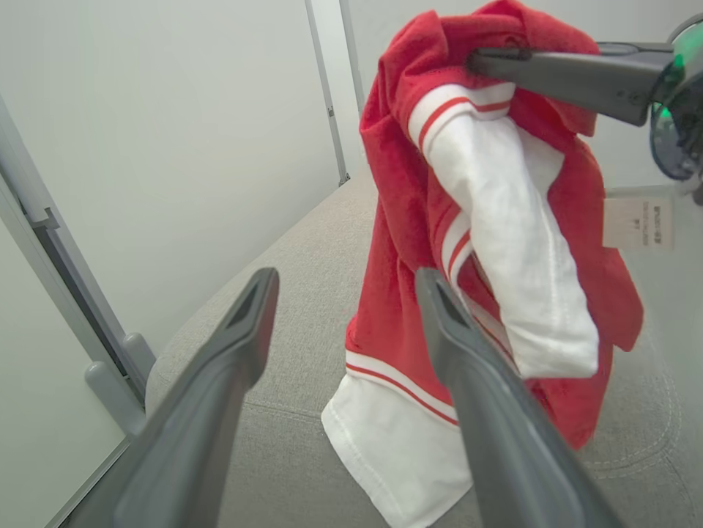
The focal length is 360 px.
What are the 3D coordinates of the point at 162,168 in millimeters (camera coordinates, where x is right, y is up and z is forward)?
(-385, 195, 723)

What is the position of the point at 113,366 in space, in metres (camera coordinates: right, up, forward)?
(-0.433, -0.186, 0.653)

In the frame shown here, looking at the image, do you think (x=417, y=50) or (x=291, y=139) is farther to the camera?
(x=291, y=139)

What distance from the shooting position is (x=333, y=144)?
1.410 metres

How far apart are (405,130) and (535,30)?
0.068 m

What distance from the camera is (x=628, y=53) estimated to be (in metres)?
0.136

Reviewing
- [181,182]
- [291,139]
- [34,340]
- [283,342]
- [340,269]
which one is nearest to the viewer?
[283,342]

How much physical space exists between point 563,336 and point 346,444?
21.9 cm

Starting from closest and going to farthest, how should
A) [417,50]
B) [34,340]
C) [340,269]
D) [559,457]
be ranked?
[559,457], [417,50], [340,269], [34,340]

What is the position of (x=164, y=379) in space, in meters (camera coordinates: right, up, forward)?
(-0.211, -0.131, 0.408)

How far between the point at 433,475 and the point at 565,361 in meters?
0.183

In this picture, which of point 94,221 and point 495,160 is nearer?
point 495,160

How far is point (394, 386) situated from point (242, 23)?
101.6 centimetres

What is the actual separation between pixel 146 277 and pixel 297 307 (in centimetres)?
45.1

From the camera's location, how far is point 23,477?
518mm

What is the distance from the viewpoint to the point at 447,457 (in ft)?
0.855

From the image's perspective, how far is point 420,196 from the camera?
0.183 meters

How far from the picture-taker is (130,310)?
0.679 m

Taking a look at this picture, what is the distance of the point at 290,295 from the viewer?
1.451ft

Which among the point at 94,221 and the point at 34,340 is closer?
the point at 34,340

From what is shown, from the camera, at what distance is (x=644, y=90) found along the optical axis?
0.128 m

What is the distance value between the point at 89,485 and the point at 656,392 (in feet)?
2.681

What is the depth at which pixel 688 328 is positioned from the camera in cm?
64.8
